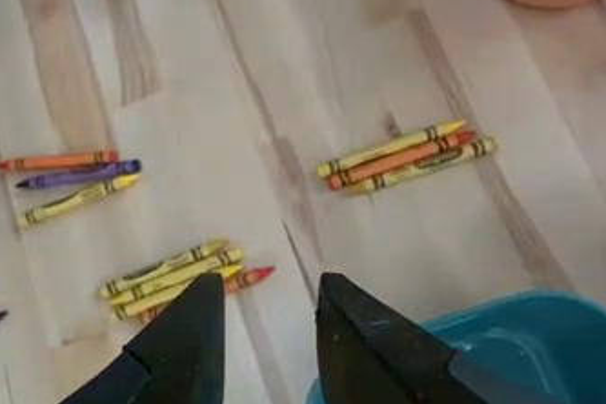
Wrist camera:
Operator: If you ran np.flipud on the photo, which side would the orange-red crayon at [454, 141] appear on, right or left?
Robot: right
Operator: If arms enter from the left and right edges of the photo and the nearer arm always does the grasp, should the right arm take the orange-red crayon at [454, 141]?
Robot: yes
